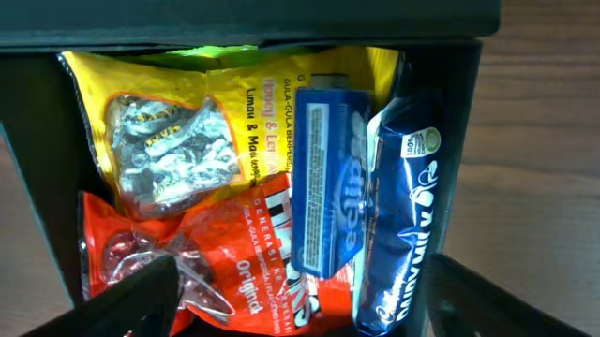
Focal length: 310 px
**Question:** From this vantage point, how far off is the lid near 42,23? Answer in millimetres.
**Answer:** 121 mm or so.

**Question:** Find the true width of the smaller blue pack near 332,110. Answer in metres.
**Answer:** Best guess: 0.034 m.

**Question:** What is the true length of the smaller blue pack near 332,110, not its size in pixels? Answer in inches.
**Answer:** close to 3.1 in

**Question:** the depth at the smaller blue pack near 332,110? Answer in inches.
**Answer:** It's roughly 4.5 in from the lens.

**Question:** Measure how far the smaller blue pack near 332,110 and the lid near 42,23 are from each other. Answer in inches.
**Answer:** 4.8 in or so.

